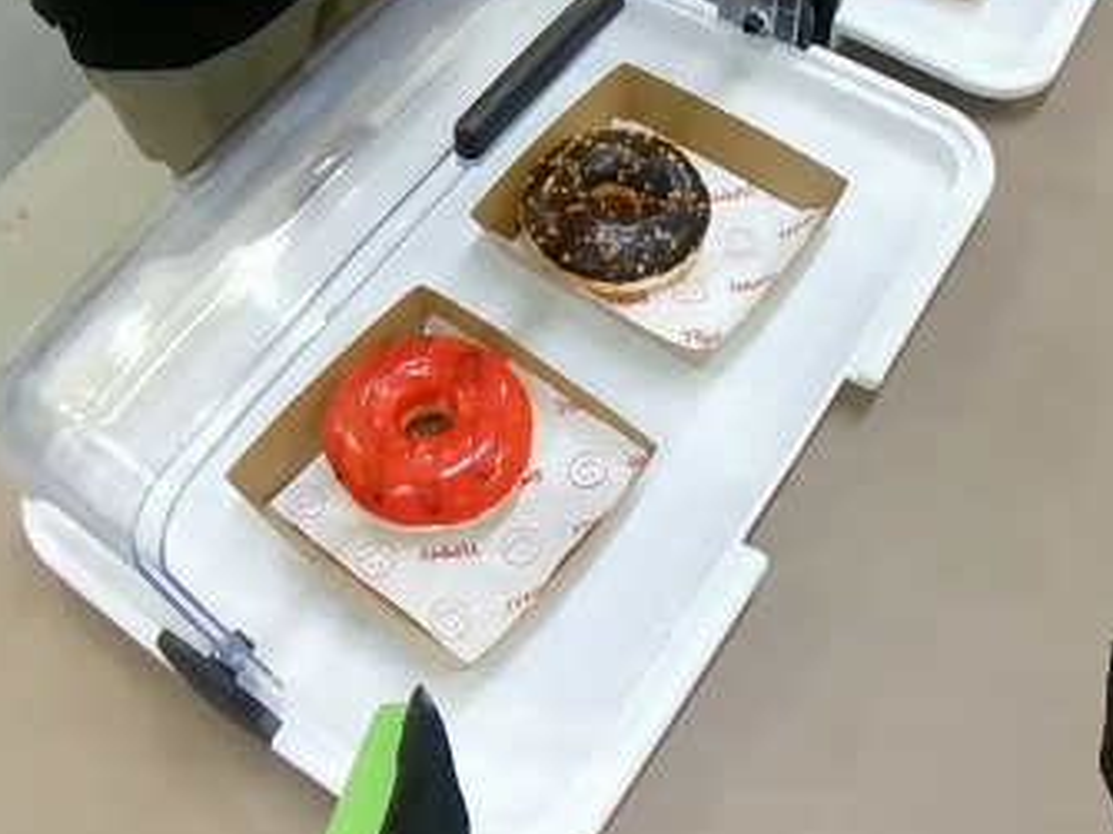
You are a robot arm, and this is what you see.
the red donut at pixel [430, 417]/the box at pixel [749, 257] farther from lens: The box.
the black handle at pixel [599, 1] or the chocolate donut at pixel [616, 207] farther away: The chocolate donut.
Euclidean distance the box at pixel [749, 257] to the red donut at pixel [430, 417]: 0.181m.
